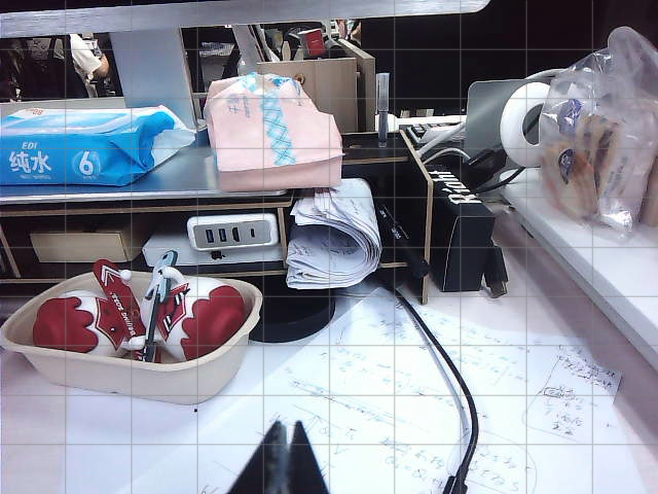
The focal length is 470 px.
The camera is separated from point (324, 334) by 39.9 centimeters.
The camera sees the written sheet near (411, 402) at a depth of 32.8 centimeters.
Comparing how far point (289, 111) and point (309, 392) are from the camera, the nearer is point (309, 392).
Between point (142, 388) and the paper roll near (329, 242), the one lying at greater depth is the paper roll near (329, 242).
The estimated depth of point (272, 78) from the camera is 46.7 centimeters.
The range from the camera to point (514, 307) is 43.0 centimeters.
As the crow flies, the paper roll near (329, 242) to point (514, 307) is 18.1 centimeters.
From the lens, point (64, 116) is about 46.7 centimeters away.
